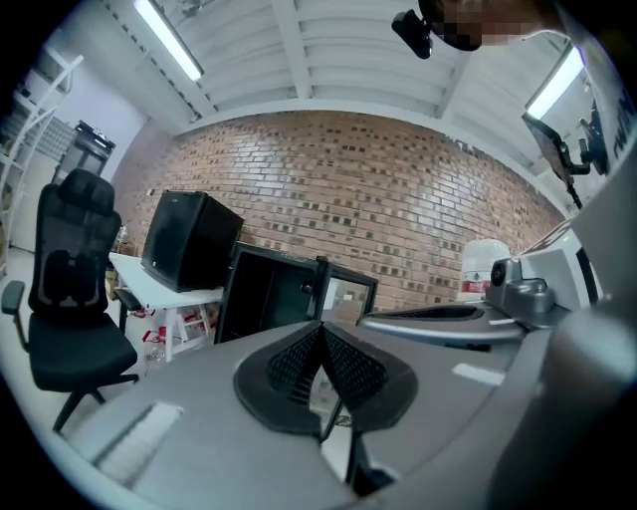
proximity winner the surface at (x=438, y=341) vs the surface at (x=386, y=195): The surface at (x=438, y=341).
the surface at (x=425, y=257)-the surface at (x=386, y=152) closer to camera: The surface at (x=425, y=257).
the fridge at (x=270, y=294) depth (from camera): 81.0 centimetres.
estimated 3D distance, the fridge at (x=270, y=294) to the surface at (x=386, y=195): 94.5 centimetres.
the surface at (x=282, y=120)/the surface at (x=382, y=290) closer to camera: The surface at (x=382, y=290).
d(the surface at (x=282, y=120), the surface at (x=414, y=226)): 149.7 centimetres.
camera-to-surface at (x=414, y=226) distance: 84.8 centimetres.
